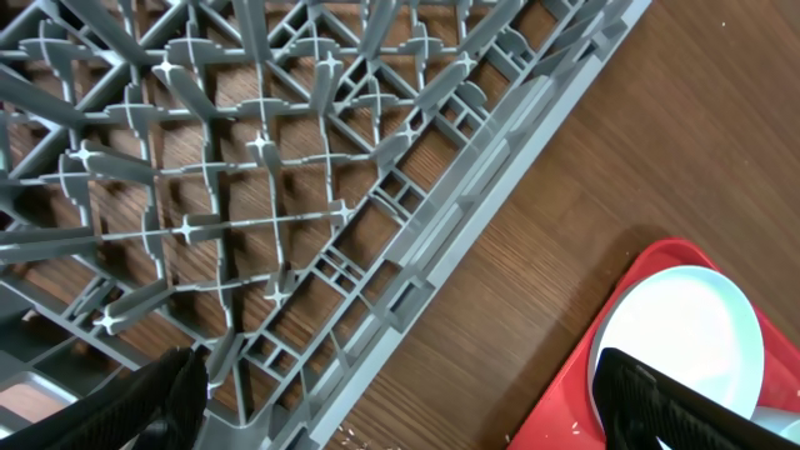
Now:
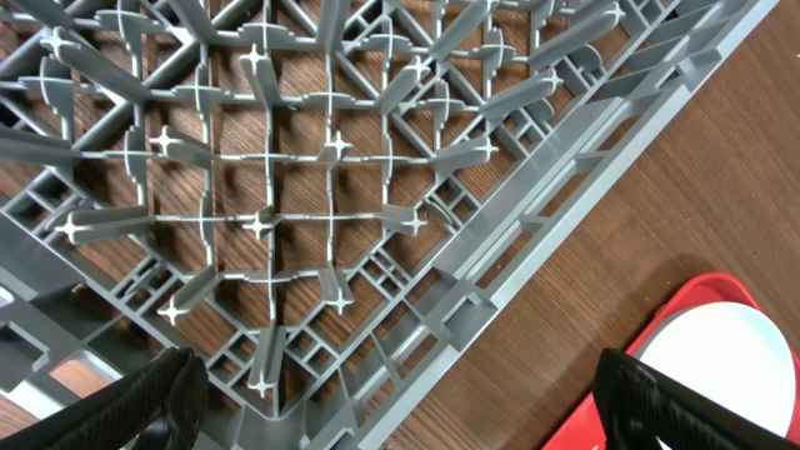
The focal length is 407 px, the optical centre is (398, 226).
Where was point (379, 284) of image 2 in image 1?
[333, 281]
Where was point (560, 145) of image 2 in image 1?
[496, 128]
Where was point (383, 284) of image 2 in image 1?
[337, 281]
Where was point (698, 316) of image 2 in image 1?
[659, 283]
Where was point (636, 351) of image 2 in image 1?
[601, 324]
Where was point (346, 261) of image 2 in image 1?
[300, 263]
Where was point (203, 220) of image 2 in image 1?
[146, 234]
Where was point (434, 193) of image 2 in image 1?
[378, 187]
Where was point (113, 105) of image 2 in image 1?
[48, 132]
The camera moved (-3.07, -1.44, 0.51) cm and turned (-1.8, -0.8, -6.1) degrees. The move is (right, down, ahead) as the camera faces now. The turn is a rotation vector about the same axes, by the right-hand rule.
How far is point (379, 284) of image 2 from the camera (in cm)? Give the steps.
Same point in image 1: (333, 281)
Lens distortion: small
Without the rotation = (333, 281) rotated by (1.8, 0.8, 6.1) degrees = (334, 261)
Shift in x = 334 − 379 = -45 px
Pixels from centre = 334 − 398 = -64 px
Depth = (focal length × move right − pixels from centre × move ahead) / shift = (407 × (-3.07) − (-64) × 0.51) / (-45) = (-1249.49 − (-32.64)) / (-45) = -1216.85 / (-45) = 27.0 cm
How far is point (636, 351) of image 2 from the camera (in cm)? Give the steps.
Same point in image 1: (601, 324)
Lens distortion: small
Without the rotation = (601, 324) rotated by (1.8, 0.8, 6.1) degrees = (596, 332)
Shift in x = 596 − 636 = -40 px
Pixels from centre = 596 − 398 = 198 px
Depth = (focal length × move right − pixels from centre × move ahead) / shift = (407 × (-3.07) − 198 × 0.51) / (-40) = (-1249.49 − 100.98) / (-40) = -1350.47 / (-40) = 33.8 cm
